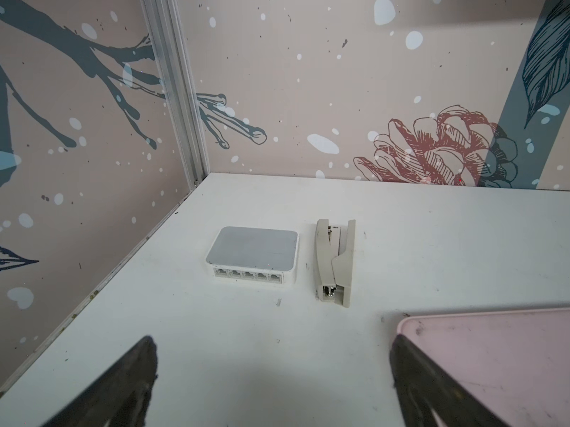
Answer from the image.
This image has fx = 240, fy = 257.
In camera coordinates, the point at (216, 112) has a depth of 47 centimeters.
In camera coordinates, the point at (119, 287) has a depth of 26 centimeters.
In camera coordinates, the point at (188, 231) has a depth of 34 centimeters.
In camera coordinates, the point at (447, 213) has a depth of 36 centimeters.
